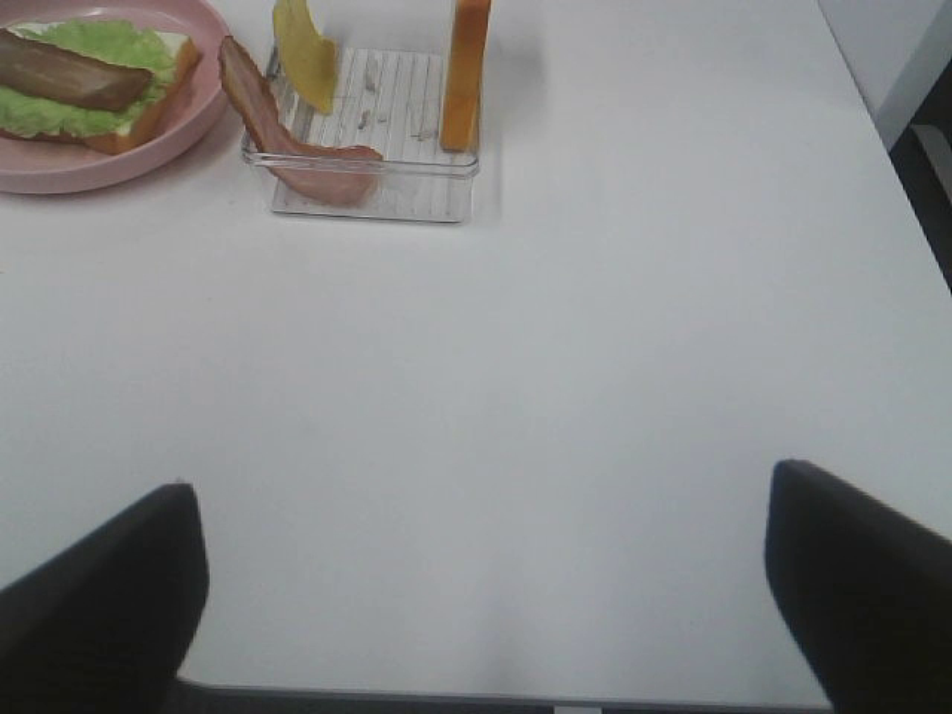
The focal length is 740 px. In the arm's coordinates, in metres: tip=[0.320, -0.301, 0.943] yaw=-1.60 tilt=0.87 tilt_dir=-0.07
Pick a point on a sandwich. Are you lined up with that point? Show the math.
Sandwich: pixel (94, 82)
Going straight down, the gripper lands at: (436, 657)
Error right in the picture ~ -0.217 m
Error up in the picture ~ 0.324 m
Picture right, in the arm's axes = (cos(yaw), sin(yaw)) = (cos(-1.60), sin(-1.60)) = (-0.029, -1.000)
Picture up, in the arm's axes = (-sin(yaw), cos(yaw)) = (1.000, -0.029)
Move = error right * picture right + error up * picture up = -0.217 * (-0.029, -1.000) + 0.324 * (1.000, -0.029) = (0.330, 0.208) m
New position = tip + move = (0.320, -0.301) + (0.330, 0.208) = (0.650, -0.093) m
Length of the move = sqrt(0.330**2 + 0.208**2) = 0.390 m
Lined up (within 0.02 m)? 0.390 >= 0.02, so no
